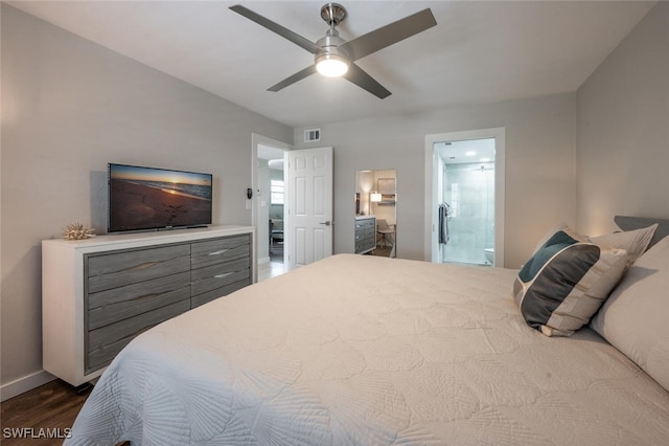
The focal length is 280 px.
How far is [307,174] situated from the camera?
437 centimetres

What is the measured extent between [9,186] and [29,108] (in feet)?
1.74

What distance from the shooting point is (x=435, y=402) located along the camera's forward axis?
0.69m

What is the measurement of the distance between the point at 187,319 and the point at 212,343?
27 centimetres

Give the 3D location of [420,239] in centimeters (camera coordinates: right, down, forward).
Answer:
(117, 22, 380)

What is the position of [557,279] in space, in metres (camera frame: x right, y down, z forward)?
(0.83, 0.21, 1.04)

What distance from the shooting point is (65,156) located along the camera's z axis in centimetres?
202

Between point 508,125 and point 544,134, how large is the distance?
38 cm

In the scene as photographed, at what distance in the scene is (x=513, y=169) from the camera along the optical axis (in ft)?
10.9

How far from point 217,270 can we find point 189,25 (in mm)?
1936

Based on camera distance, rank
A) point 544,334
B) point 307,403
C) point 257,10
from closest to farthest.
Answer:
point 307,403
point 544,334
point 257,10

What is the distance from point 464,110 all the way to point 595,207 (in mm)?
1749

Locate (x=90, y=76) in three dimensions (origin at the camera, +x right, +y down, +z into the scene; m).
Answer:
(-1.87, -1.12, 2.15)

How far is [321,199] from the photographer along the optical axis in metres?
4.27

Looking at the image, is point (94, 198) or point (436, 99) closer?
point (94, 198)

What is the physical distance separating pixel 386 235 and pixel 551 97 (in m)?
2.78

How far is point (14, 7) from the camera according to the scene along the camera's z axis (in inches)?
69.9

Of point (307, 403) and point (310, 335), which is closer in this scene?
point (307, 403)

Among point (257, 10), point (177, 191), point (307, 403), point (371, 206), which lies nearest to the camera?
point (307, 403)

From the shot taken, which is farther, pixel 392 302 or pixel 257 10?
pixel 257 10

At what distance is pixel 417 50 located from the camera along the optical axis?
7.31 ft

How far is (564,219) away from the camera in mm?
3141

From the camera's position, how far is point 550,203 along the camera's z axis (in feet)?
10.5
